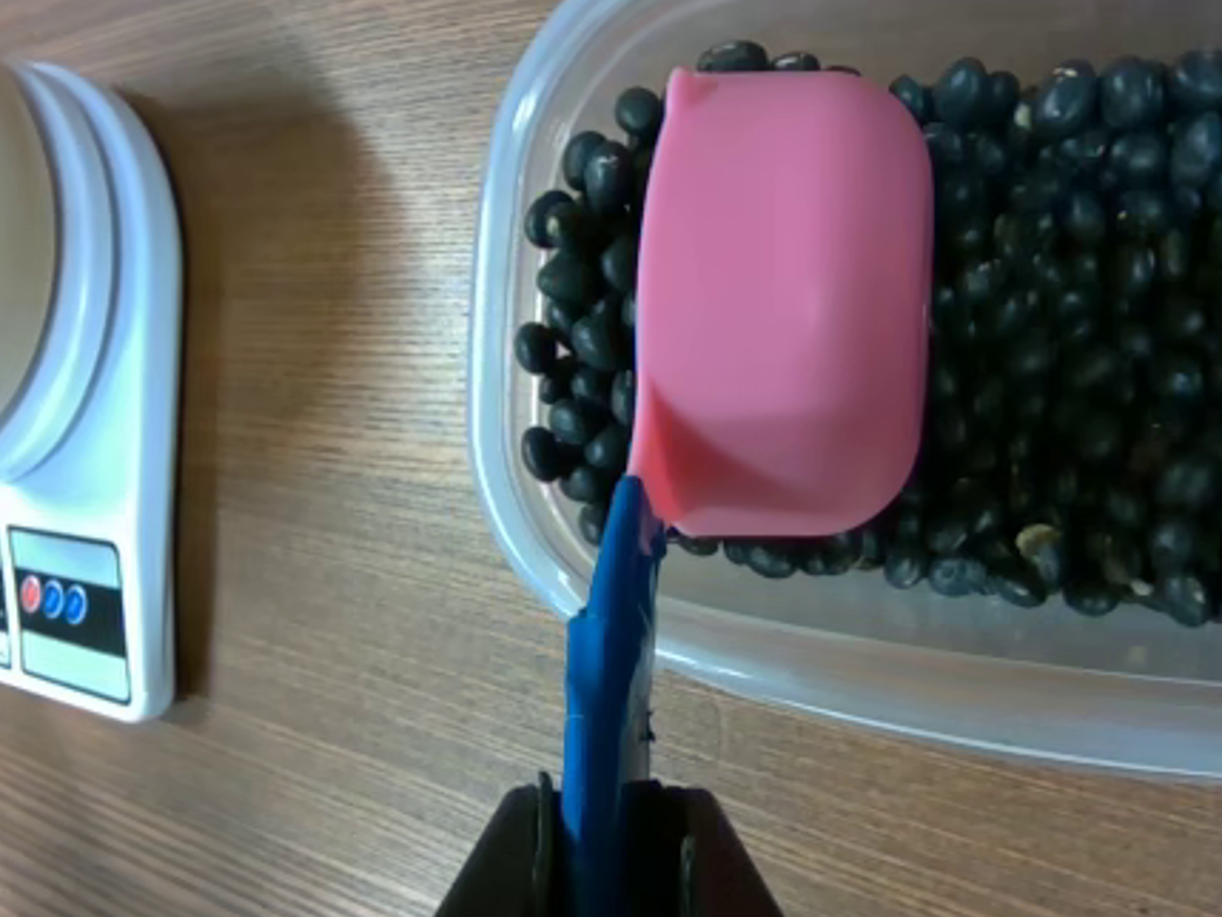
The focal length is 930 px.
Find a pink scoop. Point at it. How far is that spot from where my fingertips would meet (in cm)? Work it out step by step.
Where the fingertips would meet: pixel (615, 835), depth ≈ 9.5 cm
Pink scoop: pixel (787, 197), depth ≈ 12.0 cm
Forward = object depth - fingertip depth = 12.0 - 9.5 = 2.5 cm
Right of the fingertips ≈ 2.2 cm
Down from the fingertips ≈ -7.4 cm
Distance = √(forward² + right² + down²) = √(2.5² + 2.2² + (-7.4)²) = 8.1 cm
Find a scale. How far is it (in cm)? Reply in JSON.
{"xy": [35, 516], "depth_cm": 31.5}
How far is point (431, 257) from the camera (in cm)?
25.8
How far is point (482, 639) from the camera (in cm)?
25.1
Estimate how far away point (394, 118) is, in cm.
26.4
